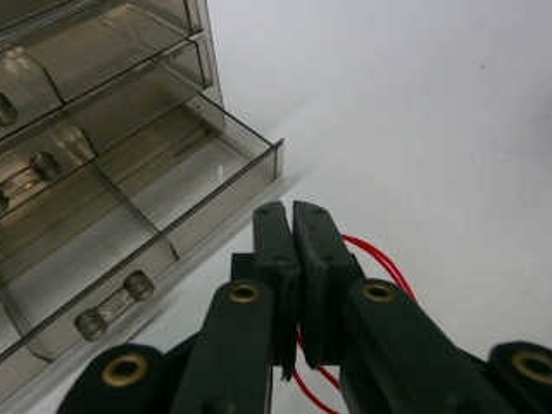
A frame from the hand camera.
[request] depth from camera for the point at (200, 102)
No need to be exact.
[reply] 220 millimeters.
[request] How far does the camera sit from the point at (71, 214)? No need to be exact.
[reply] 206 millimeters.
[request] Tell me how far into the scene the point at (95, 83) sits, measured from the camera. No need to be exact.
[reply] 164 millimeters.
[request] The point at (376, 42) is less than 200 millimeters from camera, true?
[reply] No.
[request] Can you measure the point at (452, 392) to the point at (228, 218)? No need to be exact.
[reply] 169 millimeters.
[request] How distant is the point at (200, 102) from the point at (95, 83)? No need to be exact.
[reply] 68 millimeters.
